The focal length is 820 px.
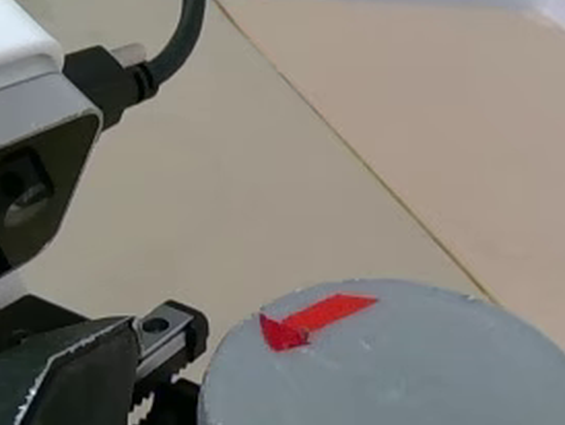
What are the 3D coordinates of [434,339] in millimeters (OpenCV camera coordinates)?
(18, 15, 94)

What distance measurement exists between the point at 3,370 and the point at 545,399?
0.058 m

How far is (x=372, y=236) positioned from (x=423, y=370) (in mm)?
347

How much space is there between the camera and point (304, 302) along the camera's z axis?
0.100 meters

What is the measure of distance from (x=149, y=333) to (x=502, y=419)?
4.07 inches

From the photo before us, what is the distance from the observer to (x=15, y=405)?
0.071 m

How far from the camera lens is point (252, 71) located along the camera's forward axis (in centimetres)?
59.2

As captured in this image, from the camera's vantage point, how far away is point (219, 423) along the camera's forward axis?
0.081m

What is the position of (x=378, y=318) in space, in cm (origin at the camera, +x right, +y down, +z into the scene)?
(1.1, 1.3, 9.7)

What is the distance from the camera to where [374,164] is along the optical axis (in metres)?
0.502

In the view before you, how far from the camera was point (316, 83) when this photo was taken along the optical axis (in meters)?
0.588

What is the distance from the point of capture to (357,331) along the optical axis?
94 mm

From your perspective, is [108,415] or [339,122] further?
[339,122]

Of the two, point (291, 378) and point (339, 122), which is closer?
point (291, 378)

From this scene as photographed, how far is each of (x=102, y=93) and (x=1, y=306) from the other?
0.046 metres

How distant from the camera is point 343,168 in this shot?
49.5cm

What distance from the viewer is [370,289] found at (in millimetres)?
102

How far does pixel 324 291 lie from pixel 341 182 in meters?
0.380

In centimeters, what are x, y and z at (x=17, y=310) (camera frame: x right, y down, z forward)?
(-5.2, 1.9, 16.4)

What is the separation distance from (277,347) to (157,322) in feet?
0.302
